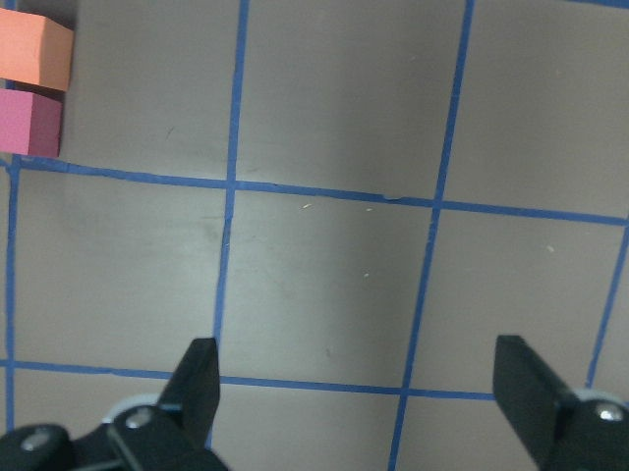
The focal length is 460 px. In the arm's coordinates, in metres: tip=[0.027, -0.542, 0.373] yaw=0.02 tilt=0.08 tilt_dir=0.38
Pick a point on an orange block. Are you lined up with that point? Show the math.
Orange block: pixel (35, 44)
Spot straight below the gripper: (315, 210)
Error right in the picture ~ -0.260 m
Error up in the picture ~ 0.171 m
Picture right, in the arm's axes = (cos(yaw), sin(yaw)) = (cos(0.02), sin(0.02)) = (1.000, 0.020)
Picture up, in the arm's axes = (-sin(yaw), cos(yaw)) = (-0.020, 1.000)
Move = error right * picture right + error up * picture up = -0.260 * (1.000, 0.020) + 0.171 * (-0.020, 1.000) = (-0.263, 0.166) m
Goal = tip + move = (0.027, -0.542) + (-0.263, 0.166) = (-0.236, -0.376) m
Length of the move = sqrt((-0.263)**2 + 0.166**2) = 0.311 m
Lined up (within 0.02 m)? 0.311 >= 0.02, so no
